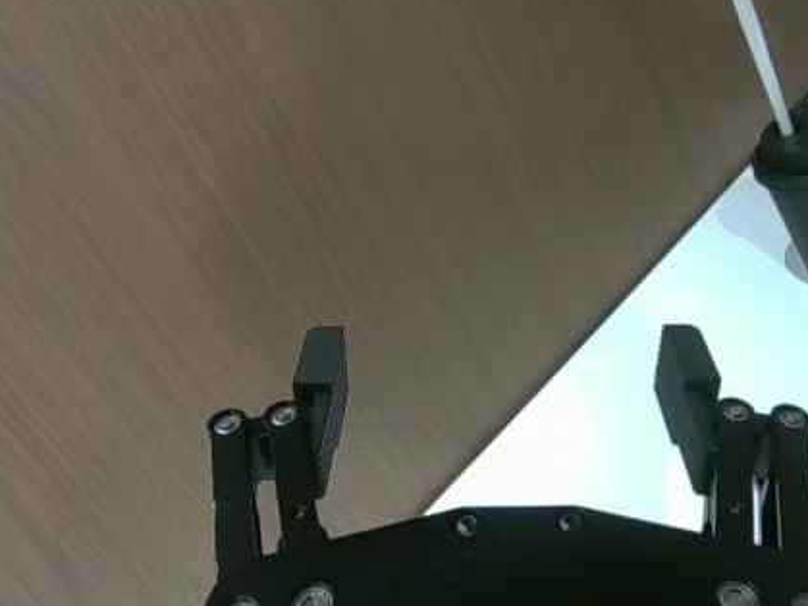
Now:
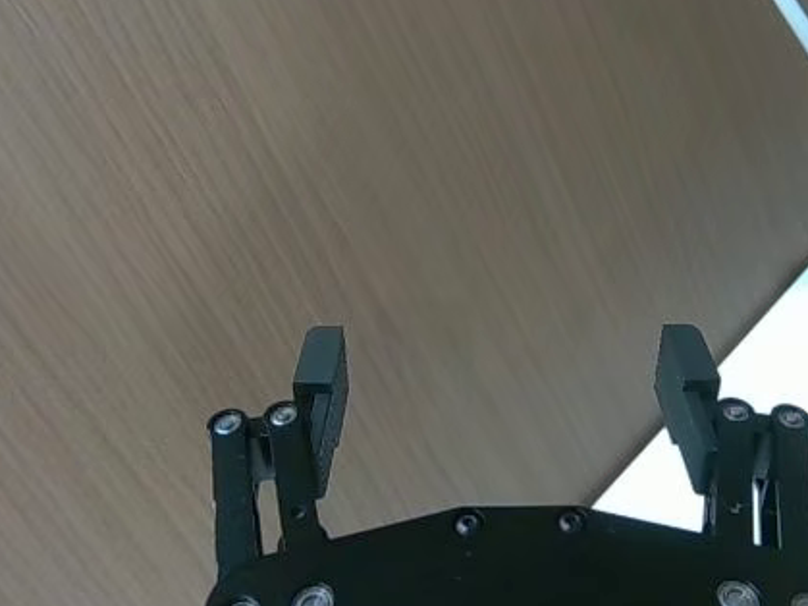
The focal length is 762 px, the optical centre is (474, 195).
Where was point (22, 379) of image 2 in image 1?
[94, 280]
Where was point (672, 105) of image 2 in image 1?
[597, 66]
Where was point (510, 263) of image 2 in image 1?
[466, 195]
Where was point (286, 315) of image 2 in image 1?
[291, 234]
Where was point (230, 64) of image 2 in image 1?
[243, 33]
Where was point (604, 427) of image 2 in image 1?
[545, 331]
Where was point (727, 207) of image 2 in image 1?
[645, 152]
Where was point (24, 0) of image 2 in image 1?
out of view
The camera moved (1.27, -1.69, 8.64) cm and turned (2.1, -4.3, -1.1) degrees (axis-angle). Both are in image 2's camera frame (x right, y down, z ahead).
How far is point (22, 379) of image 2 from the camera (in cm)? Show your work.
In image 1: (94, 280)
Lens distortion: small
With the camera's turn undone = (94, 280) rotated by (-2.1, 4.3, 1.1) degrees = (160, 298)
Shift in x = 160 - 22 = 138 px
Pixels from centre = 160 - 474 = -314 px
Depth = (focal length * move right - pixels from centre * move ahead) / shift = (762 * 1.27 - (-314) * 8.64) / 138 = (967.74 - (-2712.96)) / 138 = 3680.7 / 138 = 26.7 cm
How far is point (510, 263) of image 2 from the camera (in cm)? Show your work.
In image 1: (466, 195)
Lens distortion: small
With the camera's turn undone = (466, 195) rotated by (-2.1, 4.3, 1.1) degrees = (523, 223)
Shift in y = 223 - 263 = -40 px
Pixels from centre = 223 - 195 = 28 px
Depth = (focal length * move down - pixels from centre * move ahead) / shift = (762 * (-1.69) - 28 * 8.64) / (-40) = (-1287.78 - 241.92) / (-40) = -1529.7 / (-40) = 38.2 cm
